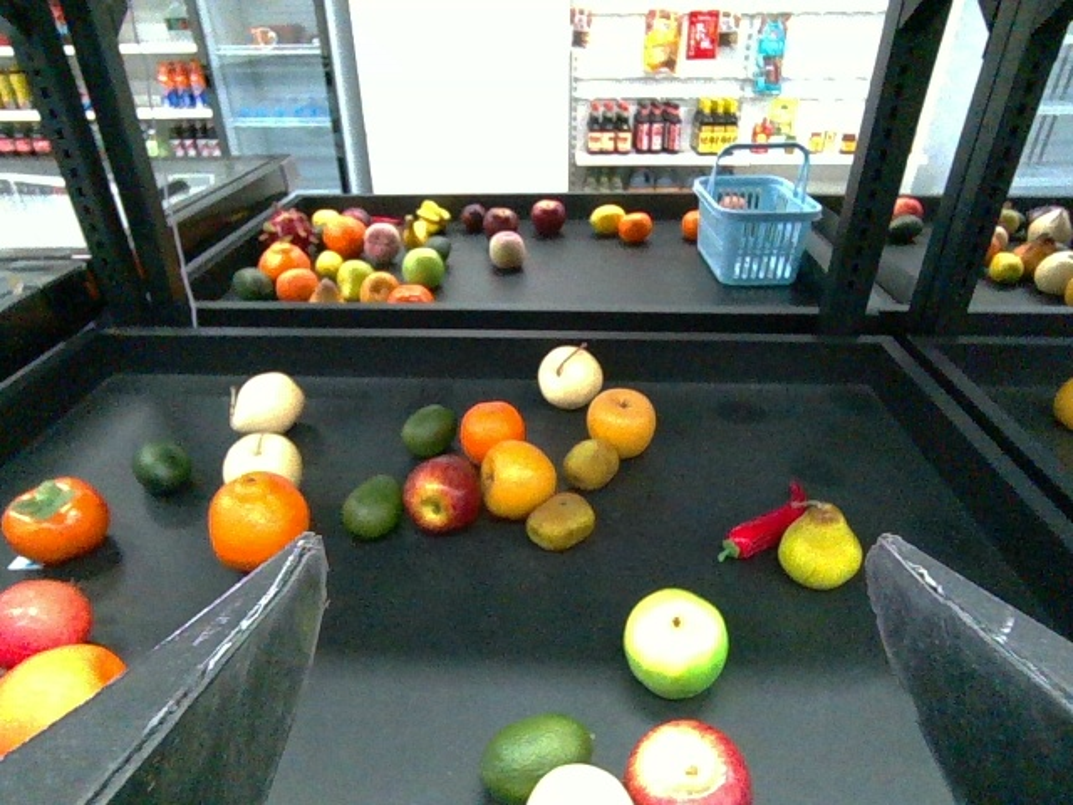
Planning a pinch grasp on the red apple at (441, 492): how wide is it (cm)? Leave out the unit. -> 7.9
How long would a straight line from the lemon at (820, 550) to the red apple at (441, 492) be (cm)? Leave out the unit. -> 36.8
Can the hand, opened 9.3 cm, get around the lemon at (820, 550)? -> Yep
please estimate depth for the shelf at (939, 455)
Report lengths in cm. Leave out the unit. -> 79.8
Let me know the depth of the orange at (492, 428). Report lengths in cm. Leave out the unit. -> 78.1
